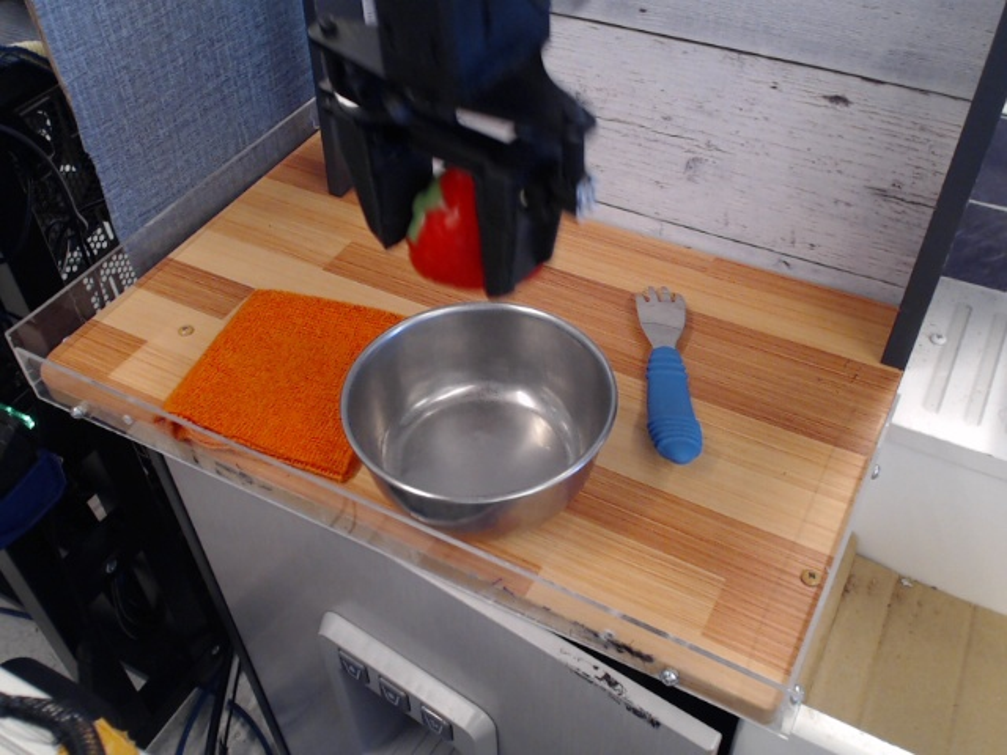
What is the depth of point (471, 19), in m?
0.254
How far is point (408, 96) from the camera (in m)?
0.269
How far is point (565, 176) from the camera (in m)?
0.264
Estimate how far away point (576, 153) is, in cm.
25.9
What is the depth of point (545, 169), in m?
0.268
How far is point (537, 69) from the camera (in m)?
0.270
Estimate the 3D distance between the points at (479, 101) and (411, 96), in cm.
2.1
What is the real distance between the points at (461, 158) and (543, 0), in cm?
5.0
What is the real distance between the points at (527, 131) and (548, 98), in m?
0.013
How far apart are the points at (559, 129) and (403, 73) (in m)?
0.051
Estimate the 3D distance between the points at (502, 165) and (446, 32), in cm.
3.8
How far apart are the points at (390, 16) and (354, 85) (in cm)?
4.3
